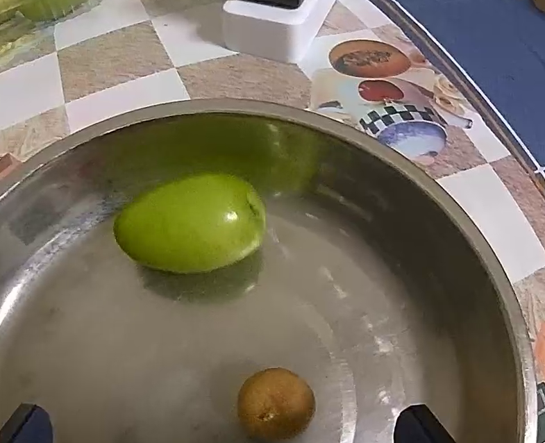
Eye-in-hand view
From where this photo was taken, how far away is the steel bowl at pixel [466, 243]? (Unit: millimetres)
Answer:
148 millimetres
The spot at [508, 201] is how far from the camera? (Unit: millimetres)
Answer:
197 millimetres
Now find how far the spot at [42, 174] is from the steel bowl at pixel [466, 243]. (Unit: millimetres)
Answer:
168 millimetres
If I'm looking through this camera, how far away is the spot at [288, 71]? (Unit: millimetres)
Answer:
236 millimetres
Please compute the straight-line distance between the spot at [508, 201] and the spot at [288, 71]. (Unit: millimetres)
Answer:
139 millimetres
